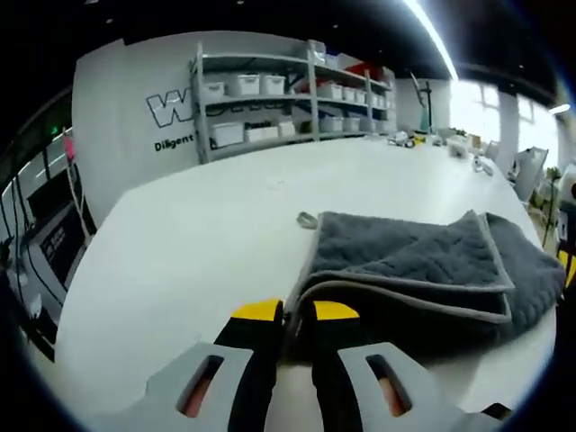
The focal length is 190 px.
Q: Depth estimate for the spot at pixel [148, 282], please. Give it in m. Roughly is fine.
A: Around 0.17 m.
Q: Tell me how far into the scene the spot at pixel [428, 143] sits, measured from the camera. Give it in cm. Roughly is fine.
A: Around 108 cm.
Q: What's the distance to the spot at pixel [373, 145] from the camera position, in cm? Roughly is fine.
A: Around 100 cm.
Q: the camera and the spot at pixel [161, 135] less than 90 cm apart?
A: No.
